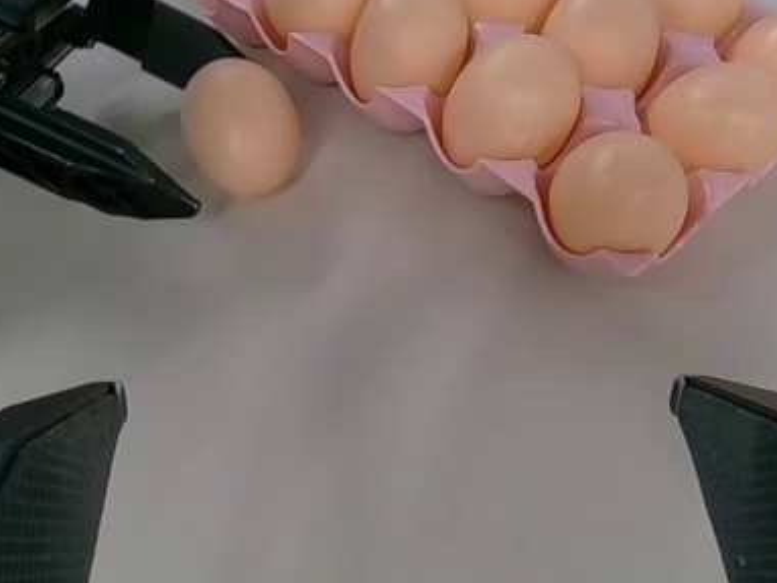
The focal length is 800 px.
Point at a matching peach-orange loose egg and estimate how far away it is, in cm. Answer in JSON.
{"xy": [238, 128], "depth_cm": 26.2}
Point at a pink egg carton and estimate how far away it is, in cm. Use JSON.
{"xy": [481, 171], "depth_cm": 25.8}
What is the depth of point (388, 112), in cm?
27.7
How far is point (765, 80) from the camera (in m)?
0.256
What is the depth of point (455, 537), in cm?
20.6
